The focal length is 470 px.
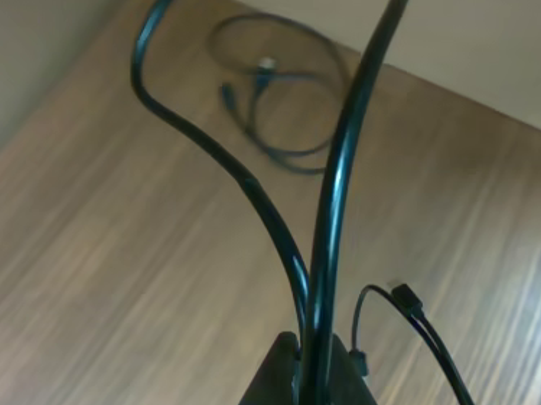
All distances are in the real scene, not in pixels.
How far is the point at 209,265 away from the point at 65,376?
0.565 ft

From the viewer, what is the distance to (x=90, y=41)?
61.0cm

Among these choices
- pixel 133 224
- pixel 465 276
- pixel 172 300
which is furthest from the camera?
pixel 133 224

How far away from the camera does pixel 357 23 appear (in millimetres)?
506

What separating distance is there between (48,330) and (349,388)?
0.495 metres

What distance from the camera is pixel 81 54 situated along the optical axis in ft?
1.974

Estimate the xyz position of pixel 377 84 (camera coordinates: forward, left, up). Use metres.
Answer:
(0.534, -0.126, 0.138)

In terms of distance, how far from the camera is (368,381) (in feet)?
1.434

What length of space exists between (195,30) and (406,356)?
1.482 feet

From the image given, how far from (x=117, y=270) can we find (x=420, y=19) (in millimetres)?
401

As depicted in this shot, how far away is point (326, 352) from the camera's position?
0.267 feet

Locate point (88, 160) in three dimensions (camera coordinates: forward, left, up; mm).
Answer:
(550, 205, 48)

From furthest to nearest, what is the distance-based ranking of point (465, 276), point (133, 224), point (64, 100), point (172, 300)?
point (64, 100)
point (133, 224)
point (172, 300)
point (465, 276)

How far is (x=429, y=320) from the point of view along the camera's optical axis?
446 millimetres

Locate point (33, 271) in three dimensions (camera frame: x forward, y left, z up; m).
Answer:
(0.515, 0.247, -0.072)

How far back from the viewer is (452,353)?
17.08 inches

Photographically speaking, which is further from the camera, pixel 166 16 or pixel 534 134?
pixel 166 16

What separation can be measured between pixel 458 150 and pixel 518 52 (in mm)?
121

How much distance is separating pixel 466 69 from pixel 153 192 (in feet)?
1.189

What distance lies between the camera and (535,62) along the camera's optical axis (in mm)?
411

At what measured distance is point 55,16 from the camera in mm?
564

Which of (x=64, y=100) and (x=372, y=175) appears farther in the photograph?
(x=64, y=100)

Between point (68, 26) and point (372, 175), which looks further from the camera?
point (68, 26)
